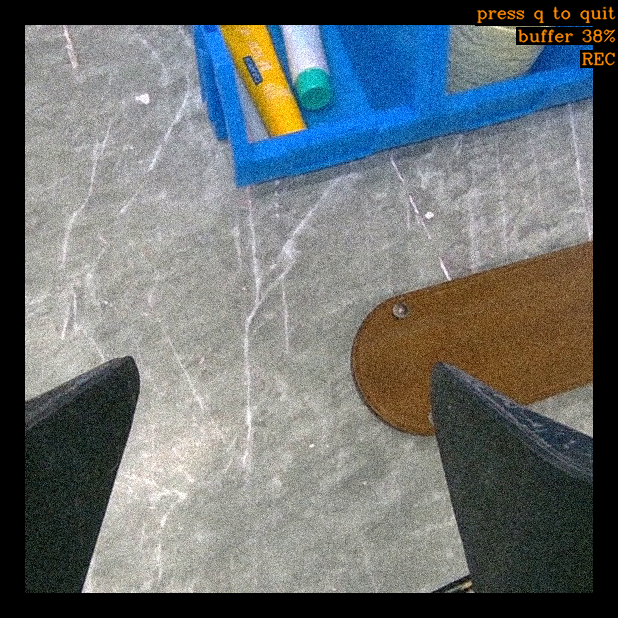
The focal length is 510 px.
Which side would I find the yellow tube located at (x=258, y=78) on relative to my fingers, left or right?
left

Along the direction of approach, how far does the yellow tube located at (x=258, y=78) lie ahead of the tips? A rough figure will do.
~13 inches

